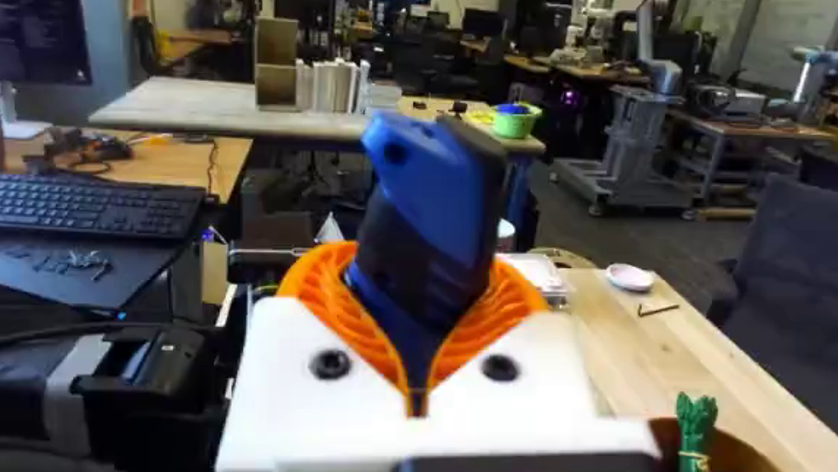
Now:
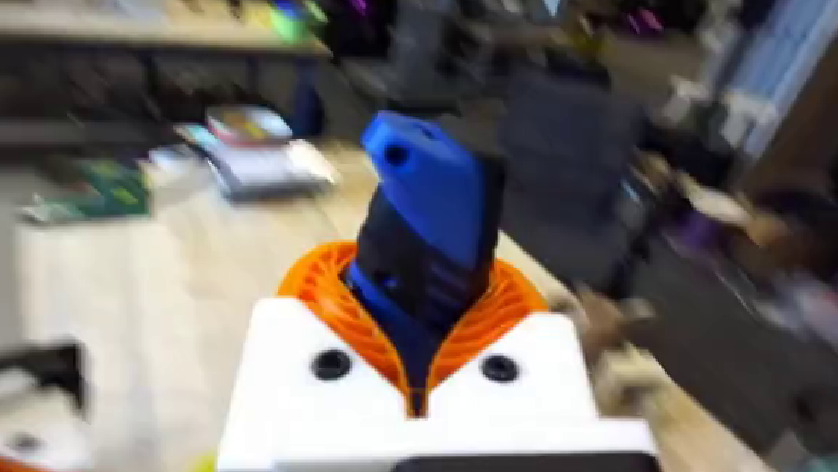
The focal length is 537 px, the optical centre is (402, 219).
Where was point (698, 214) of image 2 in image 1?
out of view
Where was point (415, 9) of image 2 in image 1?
[629, 101]
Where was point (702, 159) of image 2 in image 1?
out of view
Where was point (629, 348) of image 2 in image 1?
out of view
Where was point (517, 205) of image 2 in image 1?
[767, 332]
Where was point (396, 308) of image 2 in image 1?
moved
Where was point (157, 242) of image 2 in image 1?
hidden
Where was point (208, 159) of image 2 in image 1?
hidden
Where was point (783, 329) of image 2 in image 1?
out of view
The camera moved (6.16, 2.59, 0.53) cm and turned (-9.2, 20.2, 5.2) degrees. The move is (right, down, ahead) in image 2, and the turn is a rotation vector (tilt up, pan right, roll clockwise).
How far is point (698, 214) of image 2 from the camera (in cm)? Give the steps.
Same point in image 1: out of view, so can't triangulate
Depth ~ 263.5 cm
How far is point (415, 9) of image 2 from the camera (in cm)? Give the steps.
Same point in image 1: (629, 101)
Lens distortion: small
With the camera's turn undone = (629, 101) rotated by (9.2, -20.2, -5.2) degrees = (418, 7)
Shift in x = 418 - 415 = 3 px, too small to triangulate
Depth ~ 397.4 cm
